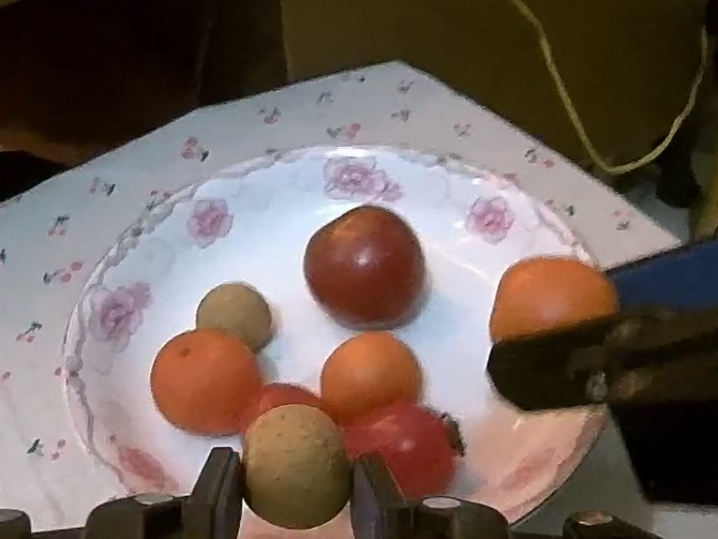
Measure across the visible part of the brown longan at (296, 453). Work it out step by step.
Real size ~ 2.8 cm
Endpoints: (296, 405), (296, 530)
Size in pixels = 530 - 405 = 125 px
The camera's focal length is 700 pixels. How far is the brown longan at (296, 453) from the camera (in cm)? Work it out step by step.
Distance = focal length * real size / size in pixels = 700 * 2.8 / 125 = 15.7 cm
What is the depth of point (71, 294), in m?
0.293
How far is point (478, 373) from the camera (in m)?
0.237
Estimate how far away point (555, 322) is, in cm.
15.3
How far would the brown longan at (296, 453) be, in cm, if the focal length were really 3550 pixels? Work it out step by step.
Distance = focal length * real size / size in pixels = 3550 * 2.8 / 125 = 79.5 cm
